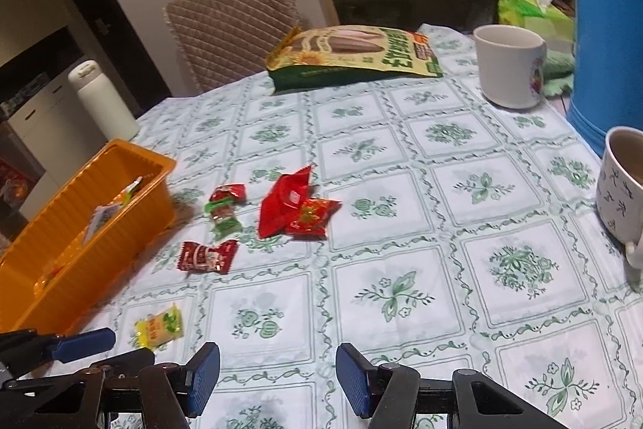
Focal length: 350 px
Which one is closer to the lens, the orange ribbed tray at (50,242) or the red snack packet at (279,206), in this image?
the red snack packet

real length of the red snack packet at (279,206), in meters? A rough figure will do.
0.08 meters

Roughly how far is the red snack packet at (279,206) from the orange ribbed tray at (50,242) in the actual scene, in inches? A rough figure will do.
14 inches

